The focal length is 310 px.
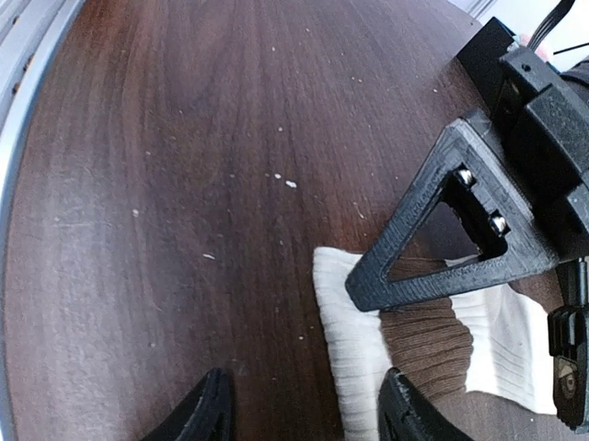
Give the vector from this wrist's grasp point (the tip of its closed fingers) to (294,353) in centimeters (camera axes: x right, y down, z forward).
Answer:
(-0.3, -0.3, 2.1)

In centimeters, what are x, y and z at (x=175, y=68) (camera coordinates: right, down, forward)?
(-6.7, -8.1, 14.6)

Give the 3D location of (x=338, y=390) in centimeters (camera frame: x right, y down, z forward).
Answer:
(1.6, 6.9, 11.2)

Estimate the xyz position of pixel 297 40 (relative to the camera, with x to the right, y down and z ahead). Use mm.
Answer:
(-1, -125, 196)

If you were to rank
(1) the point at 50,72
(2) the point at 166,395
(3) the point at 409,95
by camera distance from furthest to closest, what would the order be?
1. (3) the point at 409,95
2. (1) the point at 50,72
3. (2) the point at 166,395

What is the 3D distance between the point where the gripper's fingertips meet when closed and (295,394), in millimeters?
19

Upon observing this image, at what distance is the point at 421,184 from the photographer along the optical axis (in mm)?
109

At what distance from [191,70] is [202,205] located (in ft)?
0.27

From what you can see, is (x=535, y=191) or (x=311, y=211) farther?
(x=311, y=211)

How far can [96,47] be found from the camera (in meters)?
0.13

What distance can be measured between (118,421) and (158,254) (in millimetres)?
64

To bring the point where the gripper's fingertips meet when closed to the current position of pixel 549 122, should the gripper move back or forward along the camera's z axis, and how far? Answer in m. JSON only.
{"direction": "back", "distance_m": 0.025}

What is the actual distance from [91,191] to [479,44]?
404mm

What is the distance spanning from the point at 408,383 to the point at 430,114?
0.686 ft

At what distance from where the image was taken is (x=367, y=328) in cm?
12.4

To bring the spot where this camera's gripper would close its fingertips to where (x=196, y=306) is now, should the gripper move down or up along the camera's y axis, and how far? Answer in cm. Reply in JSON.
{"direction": "up", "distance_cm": 2.3}

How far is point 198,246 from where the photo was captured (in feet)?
0.38

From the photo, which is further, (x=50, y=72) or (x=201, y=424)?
(x=50, y=72)

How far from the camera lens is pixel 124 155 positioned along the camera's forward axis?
11.7cm

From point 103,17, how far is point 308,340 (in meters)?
0.22

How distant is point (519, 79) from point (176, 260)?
13.3cm

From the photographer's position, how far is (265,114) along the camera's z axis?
6.11 inches

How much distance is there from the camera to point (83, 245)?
97 millimetres

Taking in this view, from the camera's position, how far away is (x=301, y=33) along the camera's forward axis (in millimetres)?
202

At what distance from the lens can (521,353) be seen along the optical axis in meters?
0.16

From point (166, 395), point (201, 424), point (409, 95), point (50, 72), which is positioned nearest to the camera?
point (201, 424)

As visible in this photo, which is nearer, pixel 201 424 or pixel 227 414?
pixel 201 424
